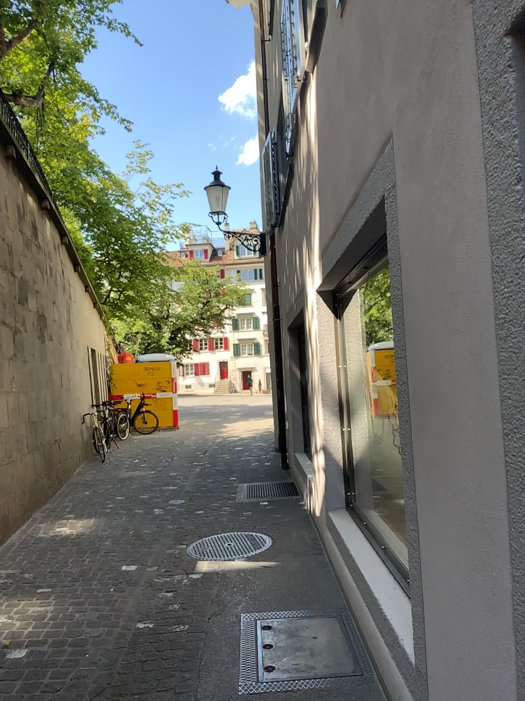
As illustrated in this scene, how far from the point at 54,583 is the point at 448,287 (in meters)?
3.80

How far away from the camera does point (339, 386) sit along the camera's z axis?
16.4 feet

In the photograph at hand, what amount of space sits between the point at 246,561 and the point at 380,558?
181cm

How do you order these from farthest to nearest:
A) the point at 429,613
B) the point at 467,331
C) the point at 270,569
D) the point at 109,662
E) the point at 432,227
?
the point at 270,569, the point at 109,662, the point at 429,613, the point at 432,227, the point at 467,331

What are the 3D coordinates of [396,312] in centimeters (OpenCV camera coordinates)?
(48, -13, 212)

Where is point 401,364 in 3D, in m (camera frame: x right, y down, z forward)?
(0.48, 0.05, 2.04)

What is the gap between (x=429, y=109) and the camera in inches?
62.0

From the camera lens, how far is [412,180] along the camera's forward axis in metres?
1.76

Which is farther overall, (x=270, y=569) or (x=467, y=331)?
(x=270, y=569)

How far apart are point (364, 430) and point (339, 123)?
222cm

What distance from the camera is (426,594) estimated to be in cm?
182

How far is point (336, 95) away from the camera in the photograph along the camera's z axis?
3061 mm

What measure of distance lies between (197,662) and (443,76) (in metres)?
2.85

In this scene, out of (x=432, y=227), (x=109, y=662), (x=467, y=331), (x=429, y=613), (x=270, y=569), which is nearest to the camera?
(x=467, y=331)

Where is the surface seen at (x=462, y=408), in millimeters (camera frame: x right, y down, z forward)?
(492, 147, 1452)

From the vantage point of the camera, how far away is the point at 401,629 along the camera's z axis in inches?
84.8

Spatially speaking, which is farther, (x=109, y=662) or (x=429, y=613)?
(x=109, y=662)

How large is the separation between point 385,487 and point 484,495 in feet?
7.69

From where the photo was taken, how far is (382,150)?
6.89 ft

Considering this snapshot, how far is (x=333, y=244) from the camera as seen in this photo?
335cm

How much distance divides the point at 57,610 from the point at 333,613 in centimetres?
176

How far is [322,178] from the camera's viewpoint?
3.98 metres

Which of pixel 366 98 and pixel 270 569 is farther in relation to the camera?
pixel 270 569
